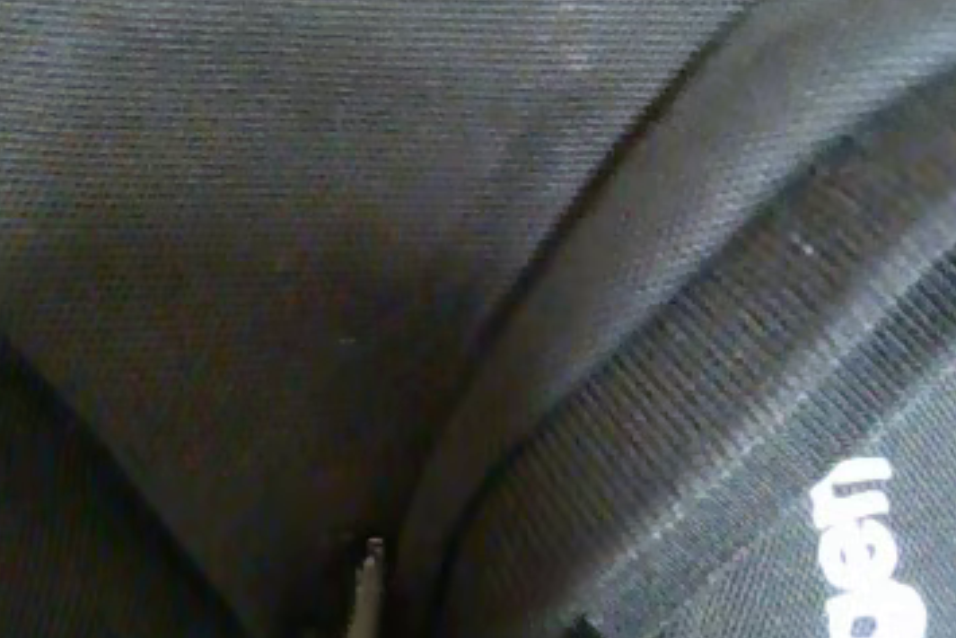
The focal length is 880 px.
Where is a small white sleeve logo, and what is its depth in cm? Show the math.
Location: (876, 609)
Edge pixels: (827, 614), (923, 602)
Span in pixels = √((923 − 827)² + (614 − 602)²) = 97 px
Real span ≈ 1.2 cm
Depth = focal length × real span ÷ span in pixels = 880 × 1.2 ÷ 97 = 10.9 cm
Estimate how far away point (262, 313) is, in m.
0.093
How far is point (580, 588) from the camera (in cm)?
8.1
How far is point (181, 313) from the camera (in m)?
0.092
